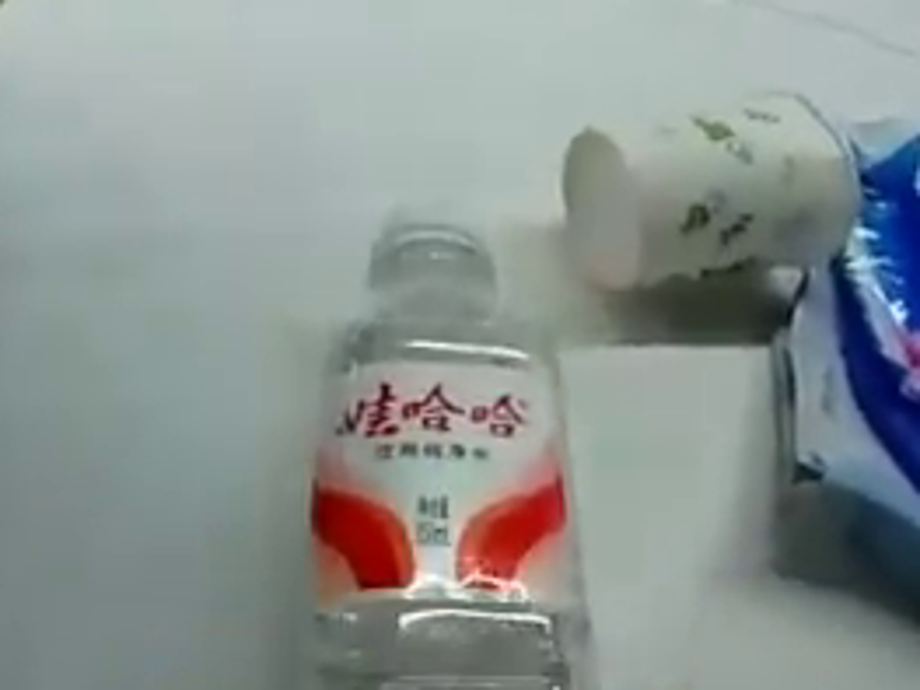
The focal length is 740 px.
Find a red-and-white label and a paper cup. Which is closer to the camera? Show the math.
Red-and-white label: at (442, 460), depth ≈ 13.5 cm
Paper cup: at (708, 190), depth ≈ 20.4 cm
Depths: 13.5 < 20.4
Closer: red-and-white label
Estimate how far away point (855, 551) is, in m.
0.197
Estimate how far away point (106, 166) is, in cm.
24.9
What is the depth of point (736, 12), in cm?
44.4
